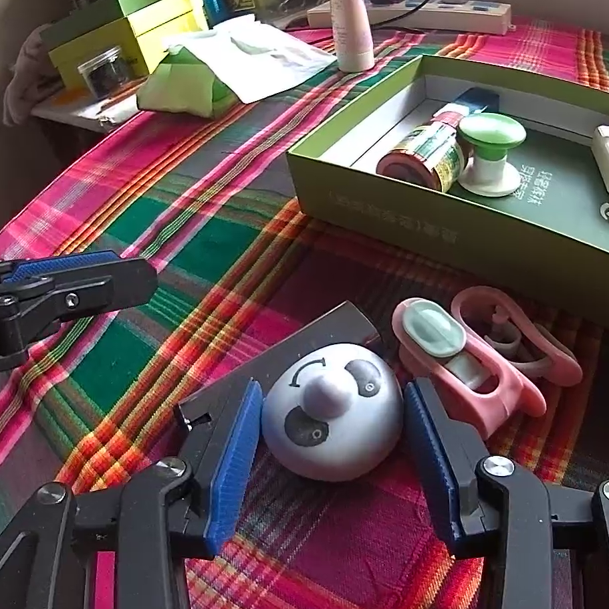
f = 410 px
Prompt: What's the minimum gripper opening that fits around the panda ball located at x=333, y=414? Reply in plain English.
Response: Width-wise, the panda ball located at x=333, y=414 comes in at 4.3 centimeters.

